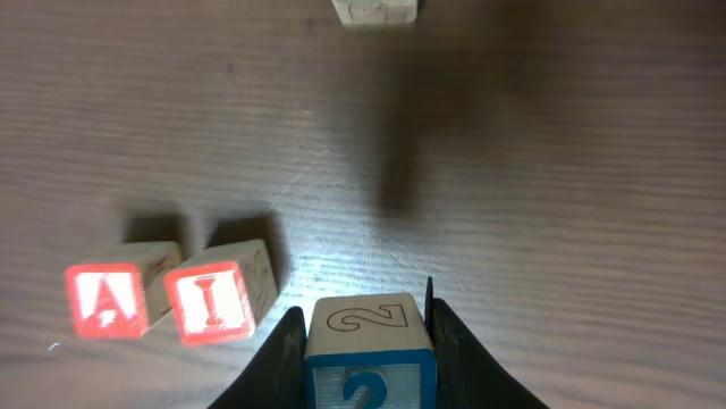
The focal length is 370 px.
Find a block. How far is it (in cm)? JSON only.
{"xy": [369, 351], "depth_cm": 7.8}
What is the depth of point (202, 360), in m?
0.180
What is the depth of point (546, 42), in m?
0.142
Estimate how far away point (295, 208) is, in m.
0.162
